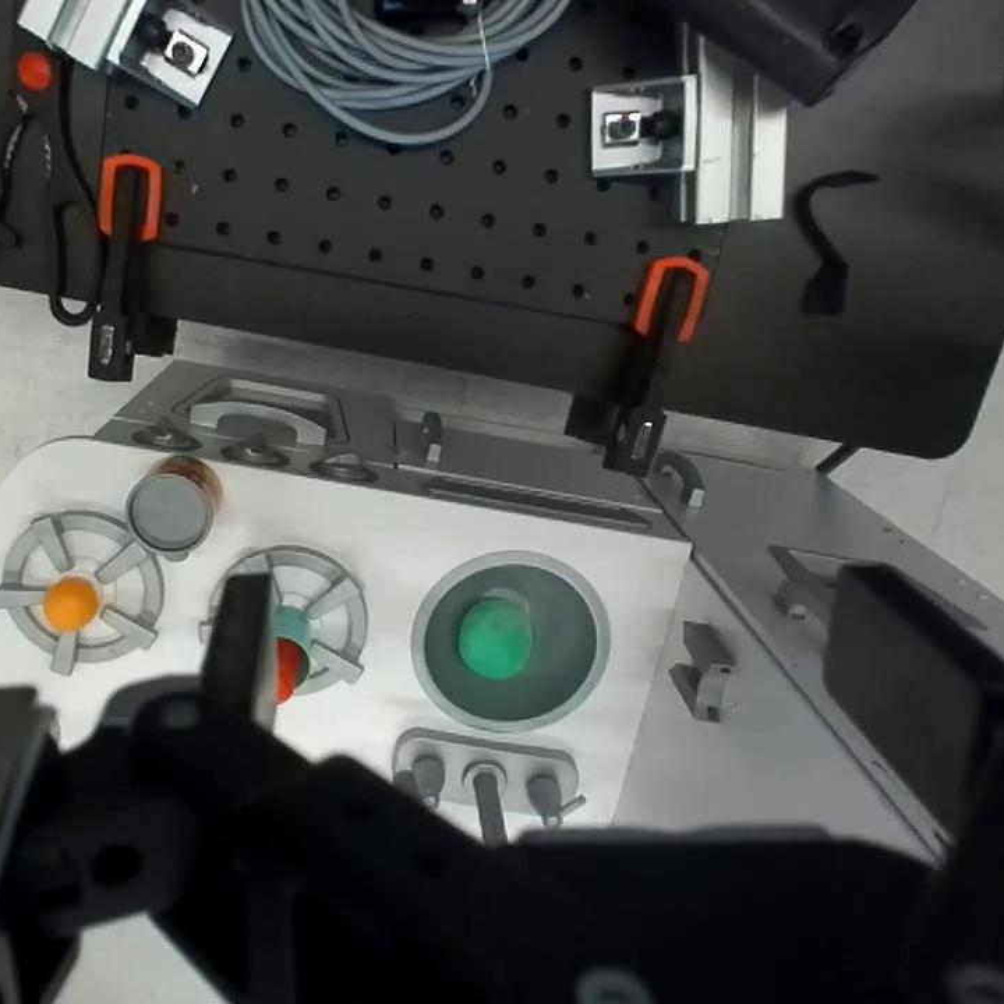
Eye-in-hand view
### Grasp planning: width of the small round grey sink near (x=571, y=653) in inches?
6.4

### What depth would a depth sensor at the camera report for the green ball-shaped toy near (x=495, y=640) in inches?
33.3

